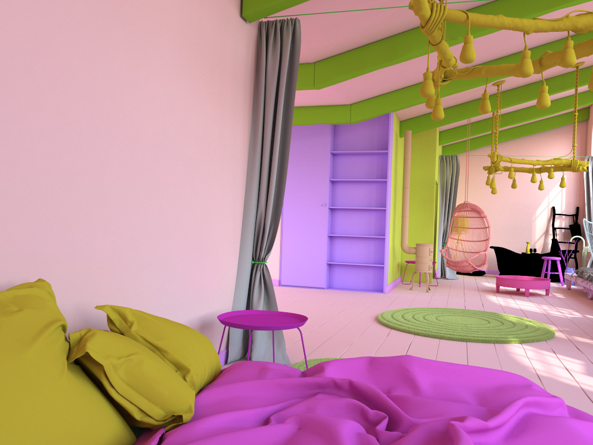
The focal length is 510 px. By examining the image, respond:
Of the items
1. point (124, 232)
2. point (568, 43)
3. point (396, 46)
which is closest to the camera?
point (124, 232)

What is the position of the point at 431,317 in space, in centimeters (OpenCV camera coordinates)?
(156, 103, 594)

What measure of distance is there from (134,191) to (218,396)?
1.28 metres

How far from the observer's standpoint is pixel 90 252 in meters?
2.44

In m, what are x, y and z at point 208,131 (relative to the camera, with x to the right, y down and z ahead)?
(-0.61, -0.66, 3.53)

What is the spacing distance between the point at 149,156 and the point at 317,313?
3.89 meters

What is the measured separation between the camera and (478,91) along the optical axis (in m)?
8.64

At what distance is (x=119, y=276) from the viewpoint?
265cm

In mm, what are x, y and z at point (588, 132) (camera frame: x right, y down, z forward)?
(6955, -2285, 12226)

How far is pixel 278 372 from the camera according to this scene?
2305mm

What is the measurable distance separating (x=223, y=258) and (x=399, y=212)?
6.76 m

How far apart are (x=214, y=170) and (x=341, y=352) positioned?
1.90 metres

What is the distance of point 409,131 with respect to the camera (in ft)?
29.7

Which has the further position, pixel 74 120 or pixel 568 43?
pixel 568 43

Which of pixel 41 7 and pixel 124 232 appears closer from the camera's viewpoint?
pixel 41 7

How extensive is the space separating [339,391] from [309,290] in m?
6.57

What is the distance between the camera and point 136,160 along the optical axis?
277 centimetres

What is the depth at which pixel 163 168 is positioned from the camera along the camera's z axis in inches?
119

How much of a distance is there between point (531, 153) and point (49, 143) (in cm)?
1271

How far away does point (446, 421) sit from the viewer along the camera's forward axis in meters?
1.63

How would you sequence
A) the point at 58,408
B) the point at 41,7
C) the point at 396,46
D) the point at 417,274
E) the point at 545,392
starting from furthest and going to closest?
the point at 417,274, the point at 396,46, the point at 545,392, the point at 41,7, the point at 58,408

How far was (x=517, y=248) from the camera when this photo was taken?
505 inches

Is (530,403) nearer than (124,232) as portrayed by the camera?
Yes
